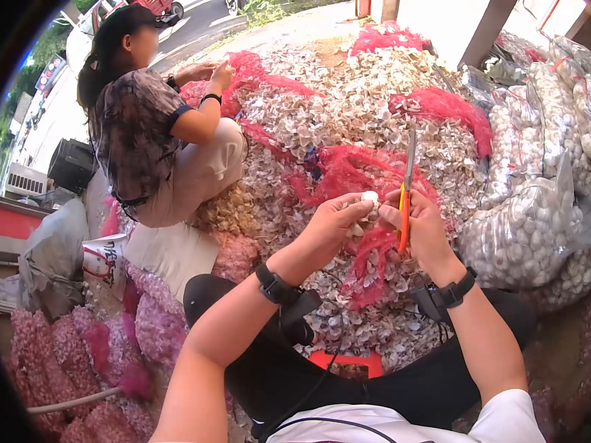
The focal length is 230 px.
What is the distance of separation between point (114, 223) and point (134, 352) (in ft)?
2.223

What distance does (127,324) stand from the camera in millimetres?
813

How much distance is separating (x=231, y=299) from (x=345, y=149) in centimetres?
58.9

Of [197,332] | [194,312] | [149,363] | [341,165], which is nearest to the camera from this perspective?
[197,332]

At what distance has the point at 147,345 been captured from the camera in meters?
0.776

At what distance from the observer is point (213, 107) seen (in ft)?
1.936

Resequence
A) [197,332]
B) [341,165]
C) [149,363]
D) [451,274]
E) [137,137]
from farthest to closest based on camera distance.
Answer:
[149,363]
[341,165]
[137,137]
[197,332]
[451,274]

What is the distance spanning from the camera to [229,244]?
2.626 ft

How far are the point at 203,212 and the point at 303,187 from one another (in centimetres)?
41.1

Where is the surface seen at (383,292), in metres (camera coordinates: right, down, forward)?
(0.293, 0.241, 0.703)

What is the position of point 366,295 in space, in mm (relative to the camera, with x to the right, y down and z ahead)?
(229, 243, 692)

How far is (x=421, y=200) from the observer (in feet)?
1.004

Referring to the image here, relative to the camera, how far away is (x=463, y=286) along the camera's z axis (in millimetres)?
243

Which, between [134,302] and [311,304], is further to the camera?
[134,302]

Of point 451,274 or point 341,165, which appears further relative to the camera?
point 341,165

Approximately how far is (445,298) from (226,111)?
107.5cm

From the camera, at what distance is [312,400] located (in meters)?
0.348

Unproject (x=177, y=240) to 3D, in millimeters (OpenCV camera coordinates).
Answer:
(-494, 69, 858)

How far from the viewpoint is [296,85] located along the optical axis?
2.922 ft

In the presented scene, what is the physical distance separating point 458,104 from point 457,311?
3.505ft

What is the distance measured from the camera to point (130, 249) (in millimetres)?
834

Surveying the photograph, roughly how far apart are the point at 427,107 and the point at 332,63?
570 mm

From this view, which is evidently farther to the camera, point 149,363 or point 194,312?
point 149,363
